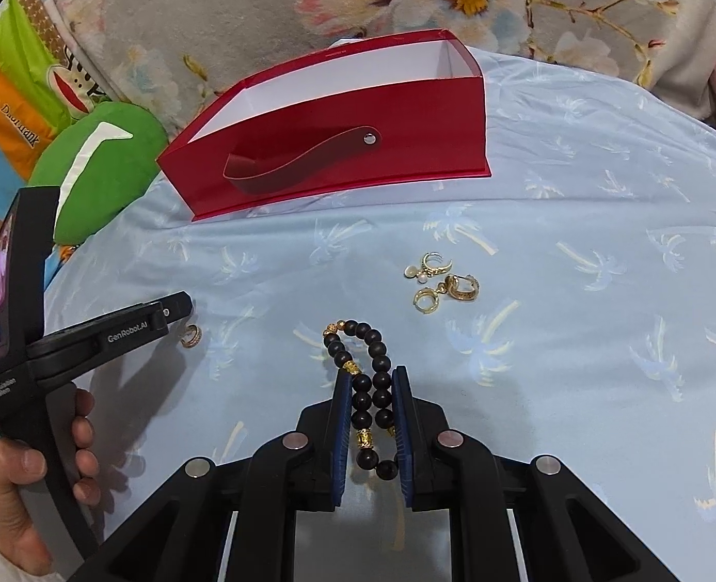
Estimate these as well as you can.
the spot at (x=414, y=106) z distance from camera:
21 centimetres
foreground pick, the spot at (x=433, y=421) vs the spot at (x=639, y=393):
the spot at (x=433, y=421)
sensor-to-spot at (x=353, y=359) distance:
17 centimetres
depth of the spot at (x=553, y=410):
12 centimetres
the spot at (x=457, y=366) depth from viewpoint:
15 centimetres
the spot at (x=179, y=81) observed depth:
45 centimetres
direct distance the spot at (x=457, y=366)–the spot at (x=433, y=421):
7 centimetres
